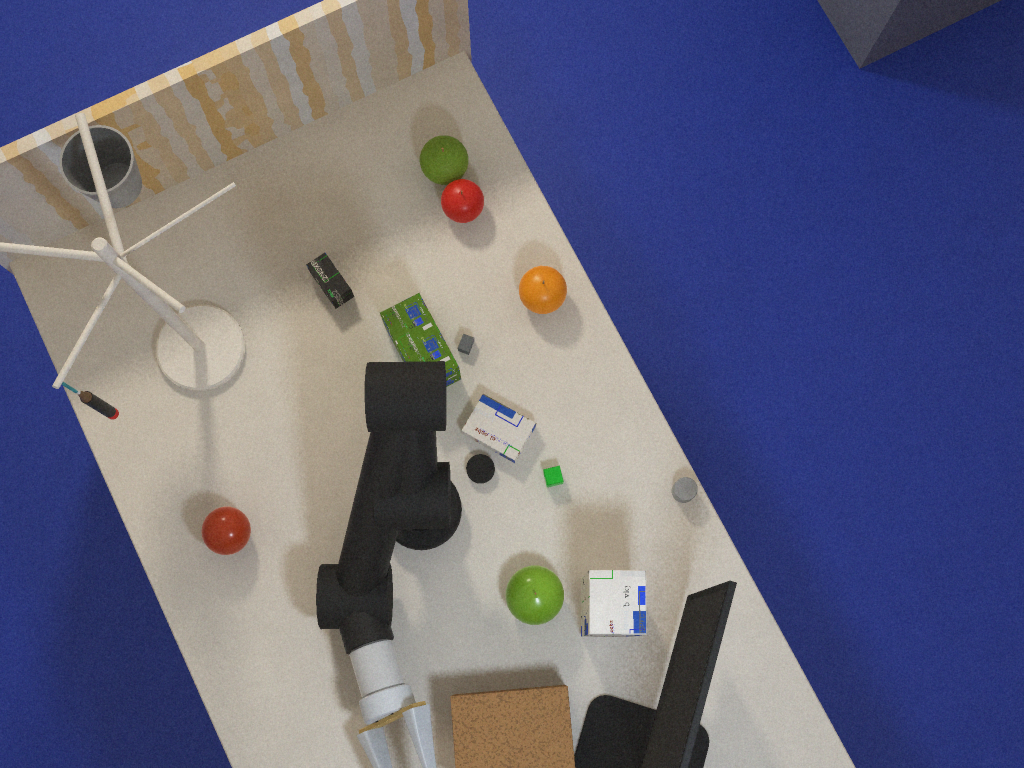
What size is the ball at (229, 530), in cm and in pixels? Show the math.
Actual span ≈ 6.4 cm
Opposite edges: (202, 530), (250, 530)
Span in the image = 250 − 202 = 48 px
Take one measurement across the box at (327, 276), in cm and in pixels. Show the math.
Actual span ≈ 7.6 cm
Opposite edges: (315, 259), (345, 302)
Span in the image = √((345 − 315)² + (302 − 259)²) = 52 px
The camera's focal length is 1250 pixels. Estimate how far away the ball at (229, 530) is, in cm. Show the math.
Distance from the camera = focal length × actual span / span in the image = 1250 × 6.4 / 48 = 166.7 cm
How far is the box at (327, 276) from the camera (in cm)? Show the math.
Distance from the camera = focal length × actual span / span in the image = 1250 × 7.6 / 52 = 182.7 cm
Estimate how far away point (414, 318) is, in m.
1.74
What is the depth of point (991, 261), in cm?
248.0
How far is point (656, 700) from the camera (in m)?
1.71
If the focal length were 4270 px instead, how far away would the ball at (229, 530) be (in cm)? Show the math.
Distance from the camera = focal length × actual span / span in the image = 4270 × 6.4 / 48 = 569.3 cm
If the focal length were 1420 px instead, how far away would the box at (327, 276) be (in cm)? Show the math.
Distance from the camera = focal length × actual span / span in the image = 1420 × 7.6 / 52 = 207.5 cm
